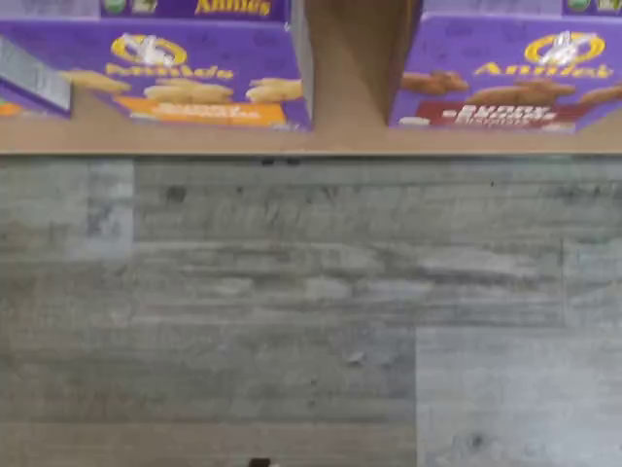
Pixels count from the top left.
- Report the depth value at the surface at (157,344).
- Maybe 0.516 meters.
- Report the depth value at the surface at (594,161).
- Maybe 0.506 meters.
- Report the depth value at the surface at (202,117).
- Maybe 0.408 meters.
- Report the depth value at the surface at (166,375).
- Maybe 0.515 meters.
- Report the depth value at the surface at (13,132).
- Maybe 0.451 meters.
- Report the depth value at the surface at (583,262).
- Maybe 0.504 meters.
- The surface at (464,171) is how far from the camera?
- The camera is 0.511 meters from the surface at (464,171).
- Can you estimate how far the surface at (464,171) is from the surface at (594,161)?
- I get 0.110 meters.
